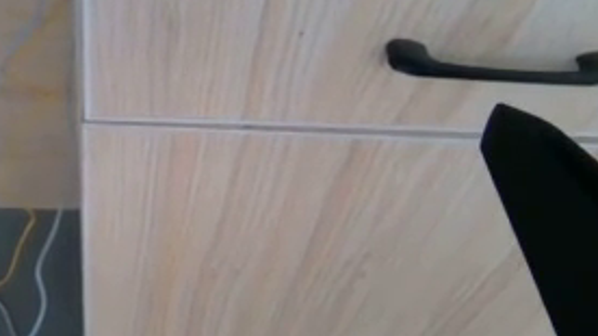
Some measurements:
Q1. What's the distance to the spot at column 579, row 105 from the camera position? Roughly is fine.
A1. About 44 cm.

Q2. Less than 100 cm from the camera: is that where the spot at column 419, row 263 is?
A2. Yes.

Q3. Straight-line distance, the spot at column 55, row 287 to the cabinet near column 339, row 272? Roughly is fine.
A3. About 71 cm.

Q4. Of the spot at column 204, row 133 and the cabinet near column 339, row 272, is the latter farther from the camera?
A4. Yes.

